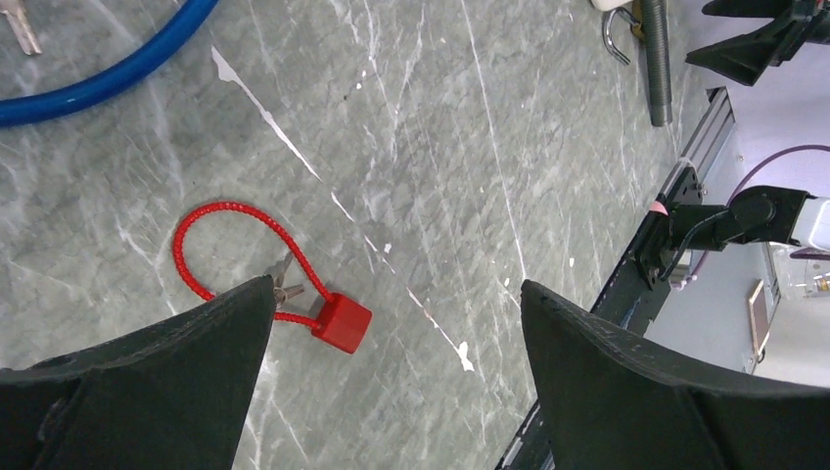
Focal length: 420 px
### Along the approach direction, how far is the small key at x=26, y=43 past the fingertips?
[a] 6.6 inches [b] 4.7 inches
[b] 4.7 inches

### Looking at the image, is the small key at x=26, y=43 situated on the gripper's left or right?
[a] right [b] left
[b] left

